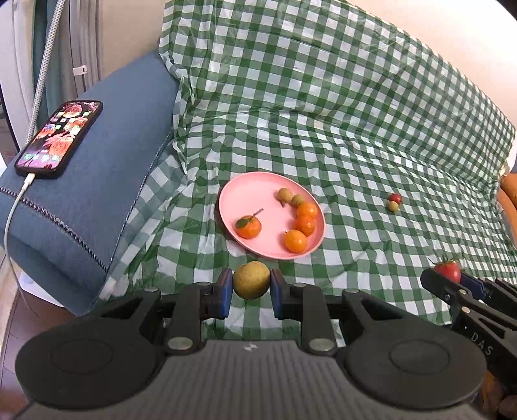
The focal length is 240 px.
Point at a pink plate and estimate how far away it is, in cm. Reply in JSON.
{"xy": [248, 193], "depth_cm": 46.5}
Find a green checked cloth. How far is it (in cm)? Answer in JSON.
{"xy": [318, 94], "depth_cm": 63.2}
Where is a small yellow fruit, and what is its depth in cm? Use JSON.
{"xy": [252, 276], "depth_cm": 13.2}
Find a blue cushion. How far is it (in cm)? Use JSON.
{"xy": [67, 254], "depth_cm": 19.1}
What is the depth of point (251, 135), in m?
0.598
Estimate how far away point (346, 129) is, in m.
0.729
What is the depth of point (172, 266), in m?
0.325
